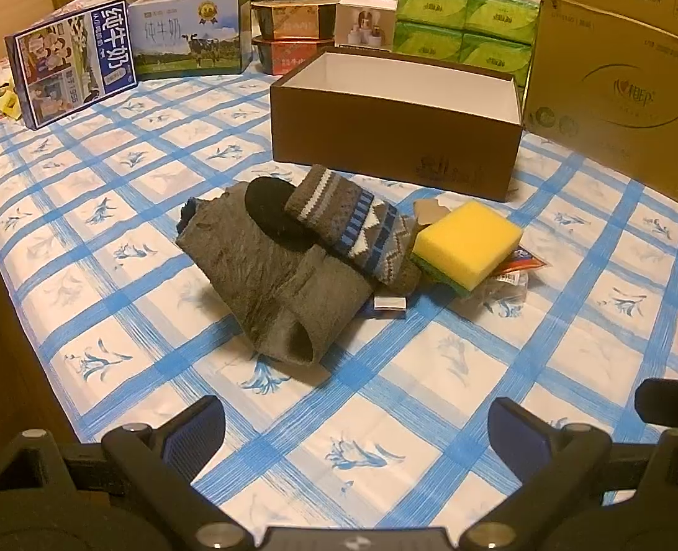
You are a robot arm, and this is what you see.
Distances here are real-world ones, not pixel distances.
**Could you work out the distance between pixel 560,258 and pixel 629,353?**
15.4 centimetres

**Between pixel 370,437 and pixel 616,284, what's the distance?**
35.9 centimetres

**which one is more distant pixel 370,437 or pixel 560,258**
pixel 560,258

